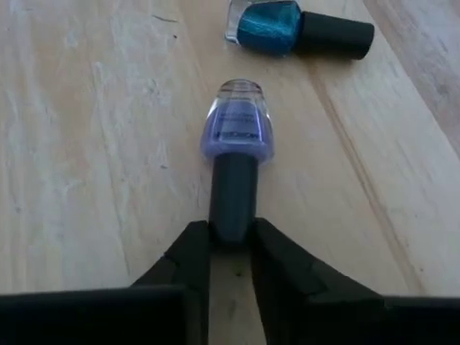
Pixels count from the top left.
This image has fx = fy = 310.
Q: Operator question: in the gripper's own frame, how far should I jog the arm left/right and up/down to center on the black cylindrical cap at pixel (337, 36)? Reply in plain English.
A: To line the gripper up with the black cylindrical cap at pixel (337, 36) in its own frame, it should move 1.8 inches to the right and 2.6 inches up.
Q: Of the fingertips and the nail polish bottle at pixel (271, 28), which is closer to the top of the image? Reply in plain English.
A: The nail polish bottle at pixel (271, 28) is closer to the top edge than the fingertips.
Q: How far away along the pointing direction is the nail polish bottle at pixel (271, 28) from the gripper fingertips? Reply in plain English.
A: In the gripper's forward direction, the gap from the tips to the nail polish bottle at pixel (271, 28) measures 1.6 inches.
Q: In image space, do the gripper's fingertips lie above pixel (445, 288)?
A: Yes.
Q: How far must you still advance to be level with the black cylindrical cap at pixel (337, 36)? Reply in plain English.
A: Only counting the approach direction, the black cylindrical cap at pixel (337, 36) is forward of the fingertip plane by 1.7 inches.
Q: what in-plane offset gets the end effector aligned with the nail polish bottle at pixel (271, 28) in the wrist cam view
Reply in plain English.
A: The sideways and vertical offset from the gripper's axis to the nail polish bottle at pixel (271, 28) is 0.7 inches to the right and 2.7 inches up.
